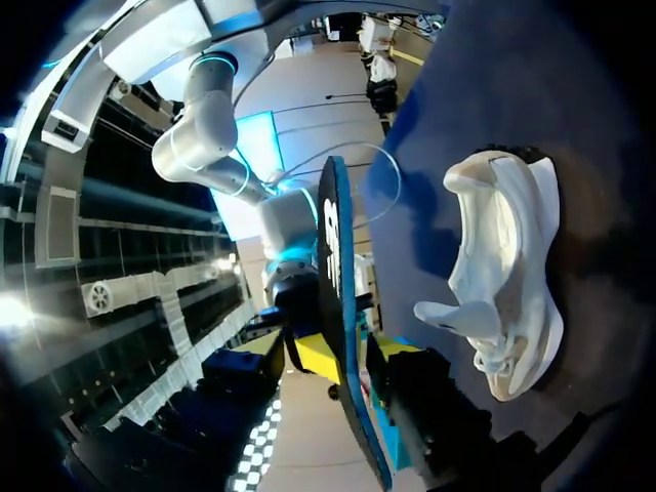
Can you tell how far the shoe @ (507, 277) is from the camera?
116 millimetres
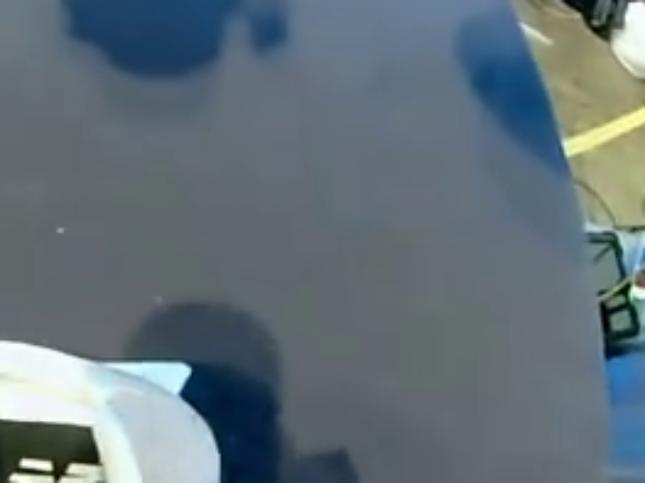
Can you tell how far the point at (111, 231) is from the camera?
230 millimetres
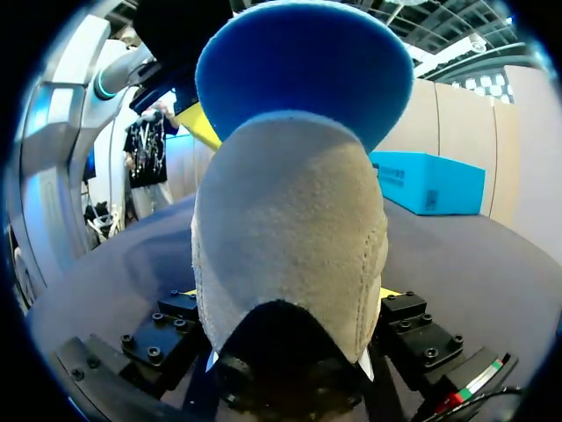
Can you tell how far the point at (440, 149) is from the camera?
1421 millimetres
